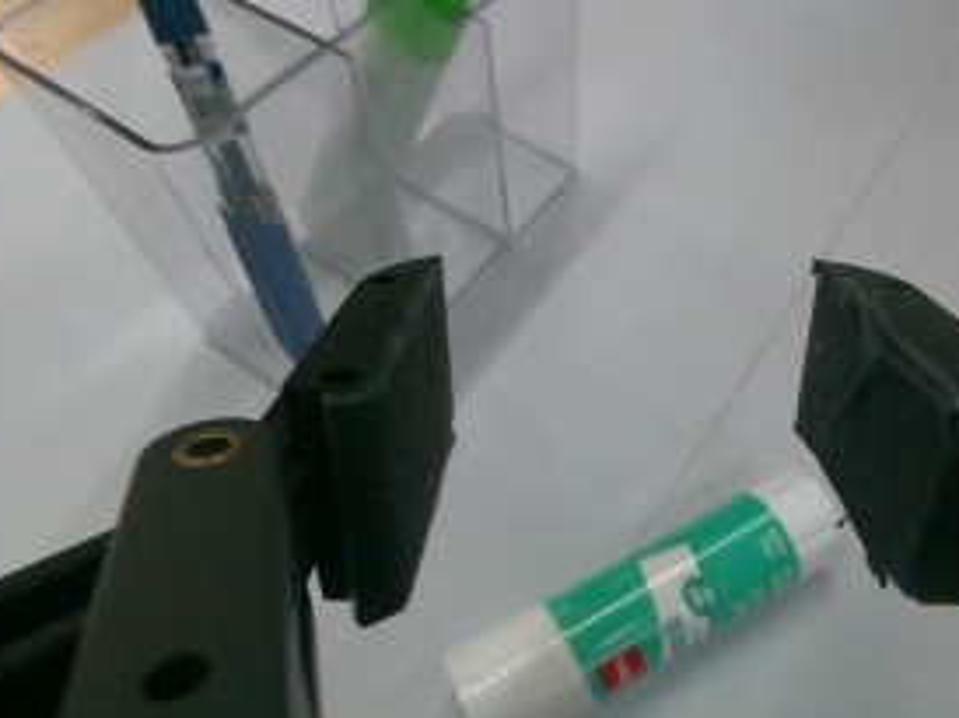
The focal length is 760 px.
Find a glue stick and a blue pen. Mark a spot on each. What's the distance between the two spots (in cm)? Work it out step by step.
Glue stick: at (586, 642), depth ≈ 16.4 cm
Blue pen: at (264, 229), depth ≈ 15.9 cm
Offset across the image ≈ 11.1 cm
Depth offset = 16.4 − 15.9 = 0.5 cm
Distance = √(offset across the image² + depth offset²) = √(11.1² + 0.5²) = 11.1 cm
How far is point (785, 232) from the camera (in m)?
0.254
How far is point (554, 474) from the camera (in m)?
0.210
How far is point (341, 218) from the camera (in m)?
0.175
